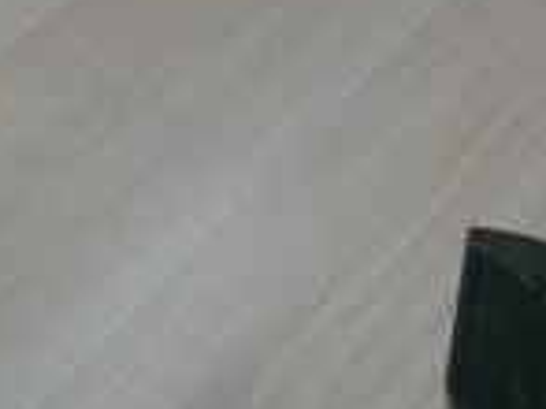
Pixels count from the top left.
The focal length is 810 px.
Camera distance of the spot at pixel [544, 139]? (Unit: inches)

8.7

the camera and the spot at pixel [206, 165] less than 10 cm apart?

no

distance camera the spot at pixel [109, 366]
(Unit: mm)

160

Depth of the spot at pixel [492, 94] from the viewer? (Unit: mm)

229

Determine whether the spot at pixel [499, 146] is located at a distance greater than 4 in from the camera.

yes

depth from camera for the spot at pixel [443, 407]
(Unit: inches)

6.6

